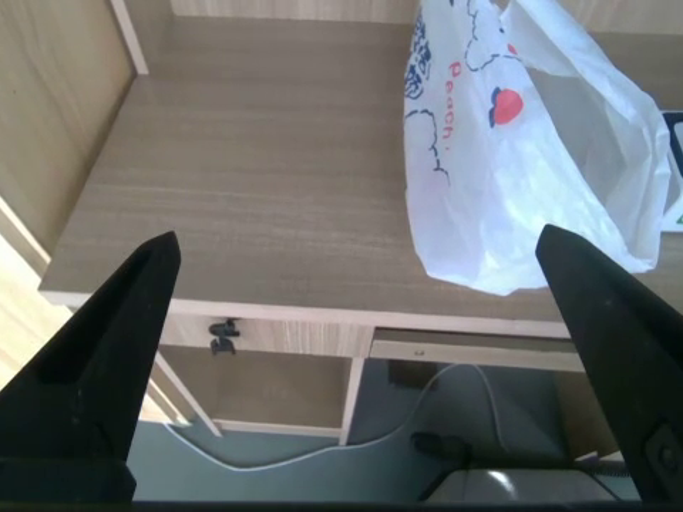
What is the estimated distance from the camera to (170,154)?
1.661 feet

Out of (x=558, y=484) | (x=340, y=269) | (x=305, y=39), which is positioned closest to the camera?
(x=340, y=269)

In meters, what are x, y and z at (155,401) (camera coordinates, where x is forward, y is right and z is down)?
(0.817, -0.332, 0.260)

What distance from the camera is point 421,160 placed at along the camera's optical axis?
0.424 metres

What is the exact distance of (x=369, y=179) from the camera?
1.648ft

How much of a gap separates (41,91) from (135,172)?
0.110m

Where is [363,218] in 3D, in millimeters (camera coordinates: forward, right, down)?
(471, 19, -37)

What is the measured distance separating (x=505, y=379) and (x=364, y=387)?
32.4 cm

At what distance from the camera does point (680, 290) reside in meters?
0.448

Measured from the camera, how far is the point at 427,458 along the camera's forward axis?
991 mm

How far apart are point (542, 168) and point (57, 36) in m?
0.450

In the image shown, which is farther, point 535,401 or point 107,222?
point 535,401

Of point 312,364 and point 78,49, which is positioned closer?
point 78,49

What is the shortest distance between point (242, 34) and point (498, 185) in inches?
18.15

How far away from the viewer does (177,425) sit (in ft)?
3.216

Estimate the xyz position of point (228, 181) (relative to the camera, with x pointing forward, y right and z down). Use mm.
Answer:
(489, -120, -77)

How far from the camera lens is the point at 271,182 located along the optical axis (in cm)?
49.1

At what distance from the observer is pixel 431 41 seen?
1.409 ft

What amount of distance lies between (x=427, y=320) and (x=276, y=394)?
0.605 meters

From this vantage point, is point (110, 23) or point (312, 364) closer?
point (110, 23)

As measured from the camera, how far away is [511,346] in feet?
1.675

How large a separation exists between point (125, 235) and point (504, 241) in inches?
13.26

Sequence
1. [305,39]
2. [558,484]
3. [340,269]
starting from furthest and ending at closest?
[558,484] > [305,39] > [340,269]
